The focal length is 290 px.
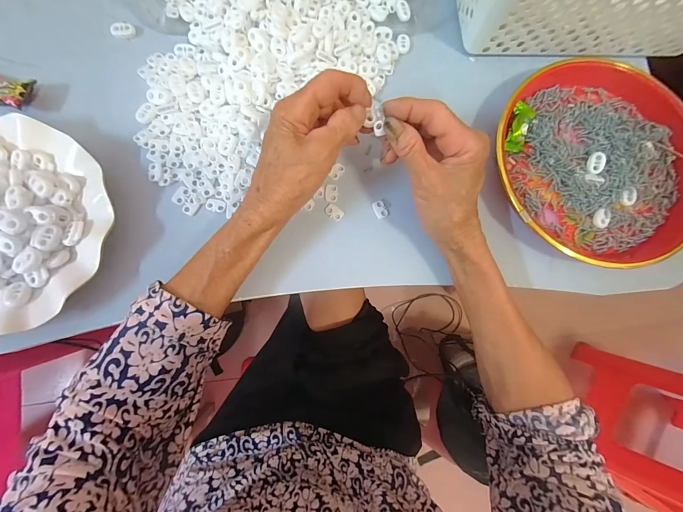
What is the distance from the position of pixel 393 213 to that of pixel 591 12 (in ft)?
0.90

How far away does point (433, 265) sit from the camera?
295 mm

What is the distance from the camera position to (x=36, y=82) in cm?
27.2

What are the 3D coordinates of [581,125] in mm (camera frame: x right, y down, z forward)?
(265, -144, 325)

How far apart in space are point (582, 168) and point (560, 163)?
2.2 centimetres

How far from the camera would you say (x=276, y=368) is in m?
0.43

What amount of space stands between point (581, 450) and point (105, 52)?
569mm

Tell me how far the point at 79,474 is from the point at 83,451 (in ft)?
0.04

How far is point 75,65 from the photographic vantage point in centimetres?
29.1

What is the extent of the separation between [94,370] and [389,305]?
875 mm

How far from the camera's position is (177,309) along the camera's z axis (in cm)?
22.0

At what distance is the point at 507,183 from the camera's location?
11.36 inches

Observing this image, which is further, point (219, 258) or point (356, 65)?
point (356, 65)

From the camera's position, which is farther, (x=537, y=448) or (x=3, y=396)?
(x=3, y=396)

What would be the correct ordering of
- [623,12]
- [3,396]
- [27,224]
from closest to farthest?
[27,224]
[623,12]
[3,396]

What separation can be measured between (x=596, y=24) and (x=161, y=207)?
475mm

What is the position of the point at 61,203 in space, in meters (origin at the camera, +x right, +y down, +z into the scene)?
(-0.239, -0.045, 0.251)

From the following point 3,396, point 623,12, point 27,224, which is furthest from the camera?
point 3,396

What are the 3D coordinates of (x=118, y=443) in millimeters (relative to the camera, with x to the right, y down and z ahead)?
(-157, 132, 207)

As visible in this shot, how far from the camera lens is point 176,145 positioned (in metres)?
0.29

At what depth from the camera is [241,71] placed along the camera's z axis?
0.965 feet

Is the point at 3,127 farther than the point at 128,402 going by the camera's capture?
Yes

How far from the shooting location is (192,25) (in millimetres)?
300
